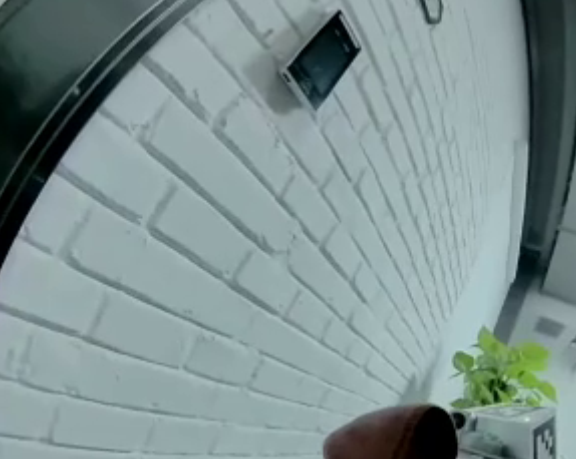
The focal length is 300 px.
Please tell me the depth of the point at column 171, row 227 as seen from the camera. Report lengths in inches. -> 12.7 in
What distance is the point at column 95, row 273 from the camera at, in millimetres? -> 268 mm
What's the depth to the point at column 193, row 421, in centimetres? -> 35.1 cm
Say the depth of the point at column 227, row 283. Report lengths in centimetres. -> 37.9 cm
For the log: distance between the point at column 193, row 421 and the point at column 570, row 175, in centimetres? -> 318.0 cm
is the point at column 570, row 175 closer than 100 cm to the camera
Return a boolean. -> false
